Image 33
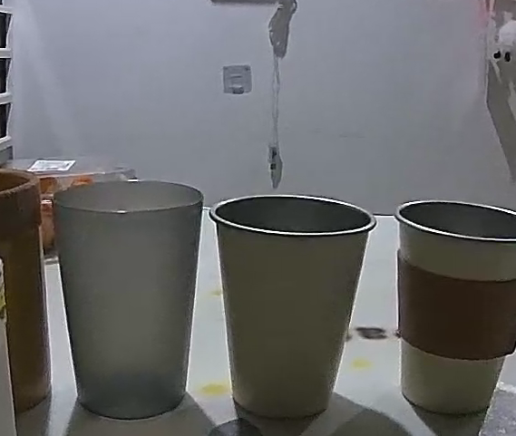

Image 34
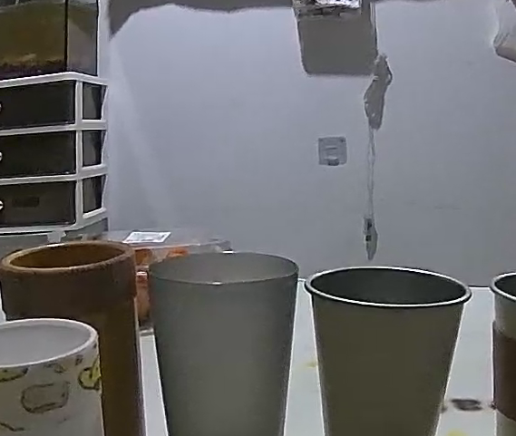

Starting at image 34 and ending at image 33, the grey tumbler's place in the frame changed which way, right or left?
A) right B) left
B)
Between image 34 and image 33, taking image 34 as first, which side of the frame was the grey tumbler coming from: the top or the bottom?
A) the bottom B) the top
A)
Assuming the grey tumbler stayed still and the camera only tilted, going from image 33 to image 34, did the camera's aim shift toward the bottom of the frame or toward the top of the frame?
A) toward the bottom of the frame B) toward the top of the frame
B)
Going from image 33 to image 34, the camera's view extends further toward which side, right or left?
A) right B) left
B)
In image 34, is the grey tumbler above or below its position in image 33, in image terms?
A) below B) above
A)
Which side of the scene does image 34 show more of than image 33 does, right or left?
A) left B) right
A)
